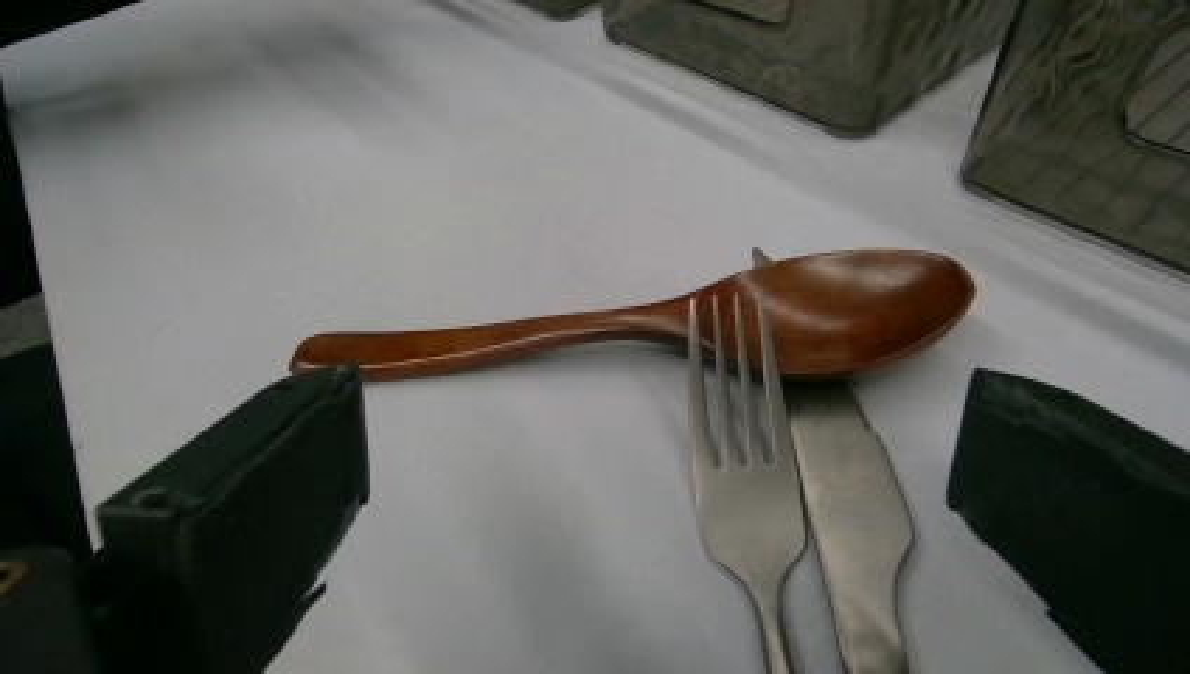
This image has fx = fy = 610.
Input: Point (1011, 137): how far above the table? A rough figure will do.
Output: Its height is 2cm.
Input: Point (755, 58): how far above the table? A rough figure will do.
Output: It's 2cm up.
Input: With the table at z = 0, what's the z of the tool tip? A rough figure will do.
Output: The drop is 4cm.
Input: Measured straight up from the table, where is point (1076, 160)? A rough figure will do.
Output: It's 2cm up.
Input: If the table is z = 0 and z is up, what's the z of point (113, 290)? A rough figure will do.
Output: It's 0cm up.
